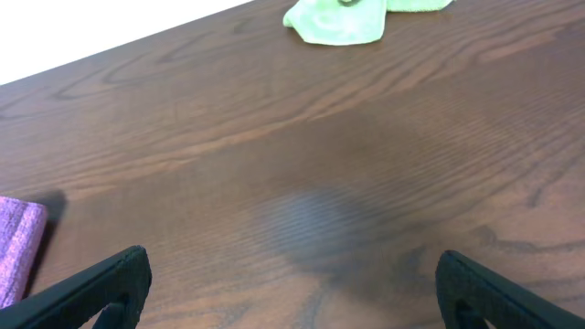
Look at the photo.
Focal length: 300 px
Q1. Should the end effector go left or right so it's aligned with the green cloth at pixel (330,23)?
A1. Right.

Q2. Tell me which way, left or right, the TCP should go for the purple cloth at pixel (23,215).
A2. Left.

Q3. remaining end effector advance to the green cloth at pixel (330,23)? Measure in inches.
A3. 16.5 inches.

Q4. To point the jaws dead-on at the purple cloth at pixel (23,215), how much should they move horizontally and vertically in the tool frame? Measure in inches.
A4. Left 11.4 inches, then down 4.4 inches.

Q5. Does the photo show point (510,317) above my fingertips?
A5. No.

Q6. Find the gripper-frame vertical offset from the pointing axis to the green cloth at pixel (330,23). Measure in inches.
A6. Up 3.1 inches.

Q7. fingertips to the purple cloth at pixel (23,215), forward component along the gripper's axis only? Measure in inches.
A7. 7.6 inches.

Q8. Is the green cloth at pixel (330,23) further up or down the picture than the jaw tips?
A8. Up.

